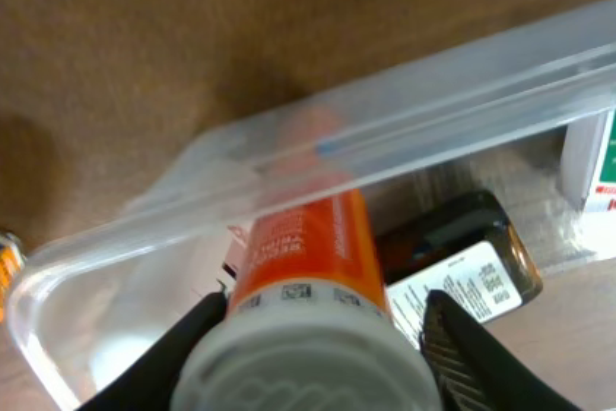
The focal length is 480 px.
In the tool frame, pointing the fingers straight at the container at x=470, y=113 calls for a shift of 29mm right and 36mm up.
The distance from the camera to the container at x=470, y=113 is 96mm.
